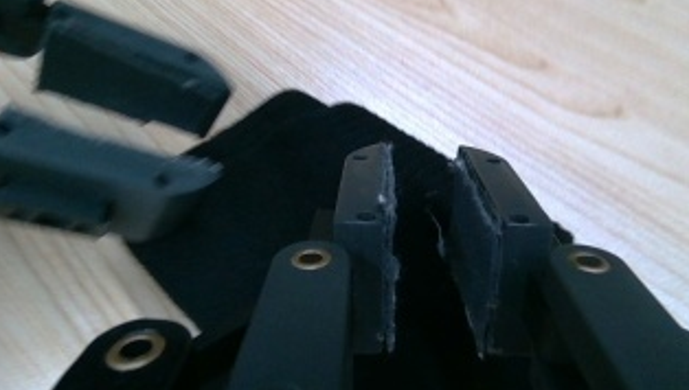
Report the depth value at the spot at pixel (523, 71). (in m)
The depth is 0.178 metres.

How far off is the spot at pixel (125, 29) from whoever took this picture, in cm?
The camera is 10.6 centimetres from the spot at pixel (125, 29).

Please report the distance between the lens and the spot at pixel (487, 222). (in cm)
Approximately 7.7 centimetres.

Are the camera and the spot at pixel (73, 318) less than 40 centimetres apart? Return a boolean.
True

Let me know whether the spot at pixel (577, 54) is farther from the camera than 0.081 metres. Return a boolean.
True

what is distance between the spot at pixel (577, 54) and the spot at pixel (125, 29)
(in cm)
It's about 15.9 centimetres.

